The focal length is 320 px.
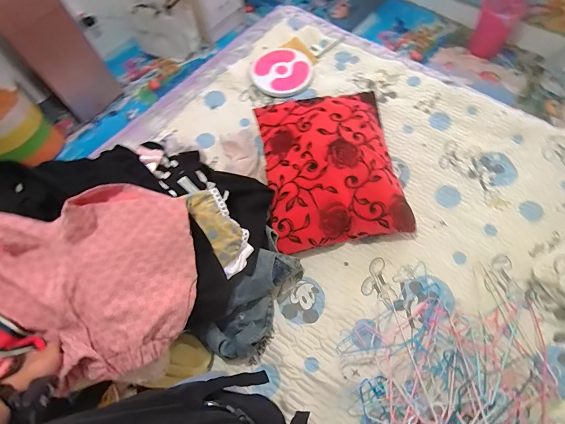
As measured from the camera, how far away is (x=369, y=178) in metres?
0.992

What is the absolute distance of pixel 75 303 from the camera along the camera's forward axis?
0.692 meters

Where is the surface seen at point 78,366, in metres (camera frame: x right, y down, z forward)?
(-0.388, 0.301, 0.654)

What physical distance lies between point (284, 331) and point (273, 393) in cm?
16.9

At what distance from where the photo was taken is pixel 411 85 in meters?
1.300

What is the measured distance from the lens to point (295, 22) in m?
1.510

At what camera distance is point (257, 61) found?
1.446 meters

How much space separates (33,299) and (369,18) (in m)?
2.261

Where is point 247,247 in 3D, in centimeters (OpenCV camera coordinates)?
(-9.0, 10.0, 90.4)

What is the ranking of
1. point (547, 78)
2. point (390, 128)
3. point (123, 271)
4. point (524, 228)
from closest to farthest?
point (123, 271) → point (524, 228) → point (390, 128) → point (547, 78)

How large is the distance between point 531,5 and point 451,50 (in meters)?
0.434

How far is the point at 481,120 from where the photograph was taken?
1.183m

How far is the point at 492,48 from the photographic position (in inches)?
77.82

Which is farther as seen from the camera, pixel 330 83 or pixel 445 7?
pixel 445 7

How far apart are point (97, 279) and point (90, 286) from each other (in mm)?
17

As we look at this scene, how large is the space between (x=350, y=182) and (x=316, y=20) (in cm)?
95.3

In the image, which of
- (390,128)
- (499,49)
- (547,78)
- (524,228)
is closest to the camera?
(524,228)

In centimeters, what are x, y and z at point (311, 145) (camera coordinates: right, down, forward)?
(10.1, -21.0, 105.2)

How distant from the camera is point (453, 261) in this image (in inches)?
38.47

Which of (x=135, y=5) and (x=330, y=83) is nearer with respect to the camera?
(x=330, y=83)

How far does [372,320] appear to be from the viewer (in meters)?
0.915

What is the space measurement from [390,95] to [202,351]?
1.150 meters

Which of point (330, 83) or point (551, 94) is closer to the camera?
point (330, 83)
